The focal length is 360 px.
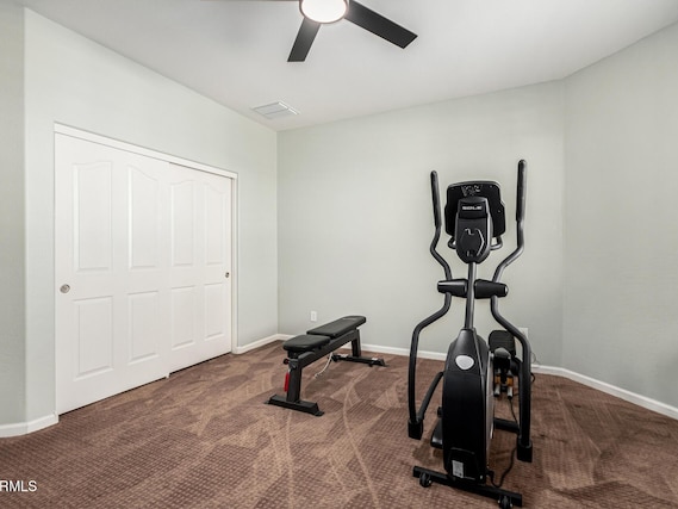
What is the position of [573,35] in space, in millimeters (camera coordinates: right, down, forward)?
(1693, -1582, 2622)

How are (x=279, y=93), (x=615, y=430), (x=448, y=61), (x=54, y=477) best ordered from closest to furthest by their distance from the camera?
(x=54, y=477)
(x=615, y=430)
(x=448, y=61)
(x=279, y=93)

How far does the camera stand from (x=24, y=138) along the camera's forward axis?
7.39ft

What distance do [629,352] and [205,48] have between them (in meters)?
4.03

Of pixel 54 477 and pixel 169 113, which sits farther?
pixel 169 113

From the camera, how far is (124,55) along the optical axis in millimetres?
2853

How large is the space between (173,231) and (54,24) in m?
1.69

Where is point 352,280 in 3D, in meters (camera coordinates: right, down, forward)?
(0.15, 0.31, 4.25)

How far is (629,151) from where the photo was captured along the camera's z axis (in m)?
2.81

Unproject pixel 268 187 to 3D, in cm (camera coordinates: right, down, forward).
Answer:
(-90, -85, 458)

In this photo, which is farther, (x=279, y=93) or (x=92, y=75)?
(x=279, y=93)

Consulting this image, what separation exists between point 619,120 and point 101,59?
4049mm

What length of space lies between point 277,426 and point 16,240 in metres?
2.04

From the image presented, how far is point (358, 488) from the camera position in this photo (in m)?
1.75

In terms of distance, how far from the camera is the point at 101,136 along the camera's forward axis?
272 centimetres

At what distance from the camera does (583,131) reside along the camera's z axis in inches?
124

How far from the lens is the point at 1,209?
7.22ft

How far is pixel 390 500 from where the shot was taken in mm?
1669

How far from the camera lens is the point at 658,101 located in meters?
2.63

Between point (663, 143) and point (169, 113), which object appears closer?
point (663, 143)

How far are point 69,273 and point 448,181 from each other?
135 inches

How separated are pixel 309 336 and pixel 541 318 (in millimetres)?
2194

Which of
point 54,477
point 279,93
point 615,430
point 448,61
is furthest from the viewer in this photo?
point 279,93
